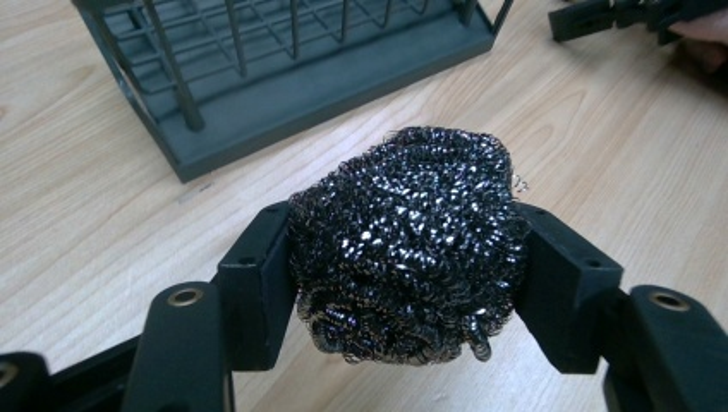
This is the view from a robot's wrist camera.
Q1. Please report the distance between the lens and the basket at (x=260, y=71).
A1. around 20.7 cm

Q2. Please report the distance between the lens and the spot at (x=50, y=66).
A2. around 22.2 cm

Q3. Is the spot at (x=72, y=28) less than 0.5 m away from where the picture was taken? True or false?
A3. true

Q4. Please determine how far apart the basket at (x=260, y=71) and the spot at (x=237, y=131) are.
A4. around 3.8 cm

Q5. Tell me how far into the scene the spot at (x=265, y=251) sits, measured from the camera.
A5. around 7.3 cm

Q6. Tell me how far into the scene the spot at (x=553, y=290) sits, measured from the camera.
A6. around 7.5 cm

